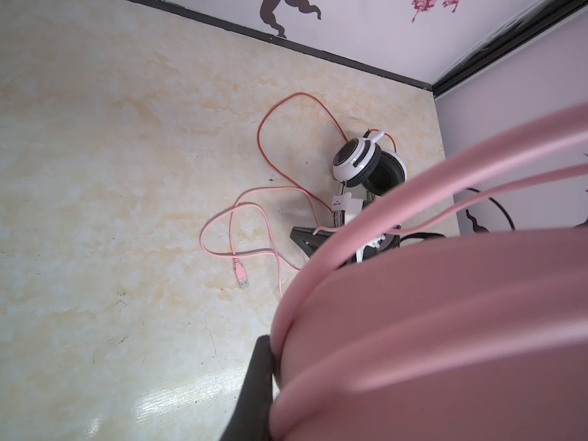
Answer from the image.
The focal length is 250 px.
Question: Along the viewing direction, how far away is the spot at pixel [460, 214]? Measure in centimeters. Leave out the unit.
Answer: 78.8

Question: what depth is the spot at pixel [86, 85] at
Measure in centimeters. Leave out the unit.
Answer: 34.8

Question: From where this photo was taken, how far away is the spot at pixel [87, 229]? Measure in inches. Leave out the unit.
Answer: 12.9

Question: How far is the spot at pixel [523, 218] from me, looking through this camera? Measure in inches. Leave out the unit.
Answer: 26.4

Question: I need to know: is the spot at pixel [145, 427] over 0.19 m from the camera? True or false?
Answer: True.

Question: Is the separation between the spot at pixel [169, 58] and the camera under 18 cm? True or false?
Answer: False.

